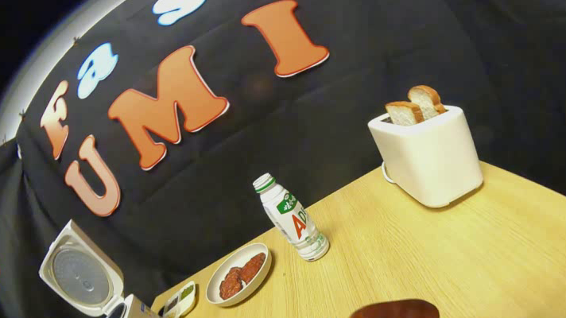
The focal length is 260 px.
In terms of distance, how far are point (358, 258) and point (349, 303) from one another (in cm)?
9.7

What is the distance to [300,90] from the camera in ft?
2.216

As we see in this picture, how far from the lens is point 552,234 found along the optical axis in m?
0.156

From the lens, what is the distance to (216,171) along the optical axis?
0.751 m

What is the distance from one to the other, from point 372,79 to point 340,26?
0.203 m

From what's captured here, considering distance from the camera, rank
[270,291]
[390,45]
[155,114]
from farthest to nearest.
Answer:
[155,114] > [390,45] > [270,291]

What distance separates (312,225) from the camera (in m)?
0.429

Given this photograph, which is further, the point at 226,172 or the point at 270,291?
the point at 226,172

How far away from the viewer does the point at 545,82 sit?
357mm

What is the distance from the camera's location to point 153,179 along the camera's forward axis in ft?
2.505

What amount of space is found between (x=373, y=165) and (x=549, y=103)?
56.5cm

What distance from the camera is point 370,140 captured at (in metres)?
0.700

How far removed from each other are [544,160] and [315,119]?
68.2 centimetres

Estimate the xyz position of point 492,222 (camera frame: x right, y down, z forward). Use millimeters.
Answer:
(275, 84, 244)

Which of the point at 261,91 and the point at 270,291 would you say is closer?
the point at 270,291

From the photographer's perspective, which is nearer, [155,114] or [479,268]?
[479,268]

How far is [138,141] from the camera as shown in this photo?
2.397 ft

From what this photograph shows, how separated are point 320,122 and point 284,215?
37.3 cm

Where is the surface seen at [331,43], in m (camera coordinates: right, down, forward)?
(0.107, -0.370, 0.637)

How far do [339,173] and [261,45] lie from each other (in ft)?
1.580

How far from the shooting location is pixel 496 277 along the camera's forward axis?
0.171 m

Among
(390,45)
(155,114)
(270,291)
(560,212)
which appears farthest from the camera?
(155,114)

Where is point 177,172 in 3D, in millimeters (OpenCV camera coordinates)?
(-333, 29, 757)
